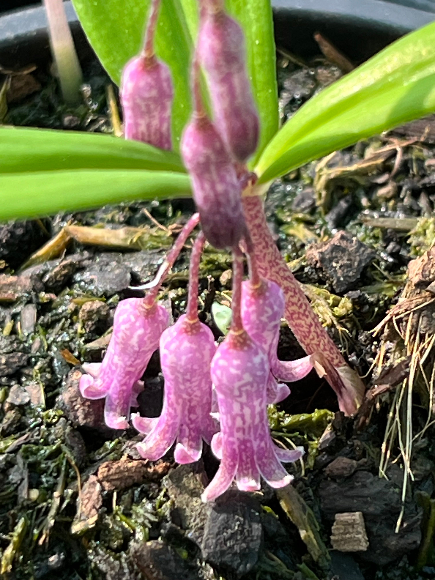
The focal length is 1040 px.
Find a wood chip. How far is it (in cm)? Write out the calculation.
Location: (129, 473)
Edges: (98, 477), (169, 468)
Span in the image = √((169 − 98)² + (477 − 468)²) = 72 px
Real span ≈ 1.3 cm
Depth = focal length × real span / span in the image = 1040 × 1.3 / 72 = 18.8 cm
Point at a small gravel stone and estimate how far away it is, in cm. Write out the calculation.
Location: (233, 533)
Edges: (229, 570), (237, 491)
Span in the image = √((237 − 229)² + (570 − 491)²) = 79 px
Real span ≈ 1.4 cm
Depth = focal length × real span / span in the image = 1040 × 1.4 / 79 = 18.4 cm
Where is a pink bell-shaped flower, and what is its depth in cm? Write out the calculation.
Location: (183, 381)
Edges: (176, 460), (202, 232)
Span in the image = √((202 − 176)² + (460 − 232)²) = 229 px
Real span ≈ 3.7 cm
Depth = focal length × real span / span in the image = 1040 × 3.7 / 229 = 16.8 cm
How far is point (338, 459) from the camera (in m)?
0.195
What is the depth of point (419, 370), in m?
0.198
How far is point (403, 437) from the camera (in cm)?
19.7
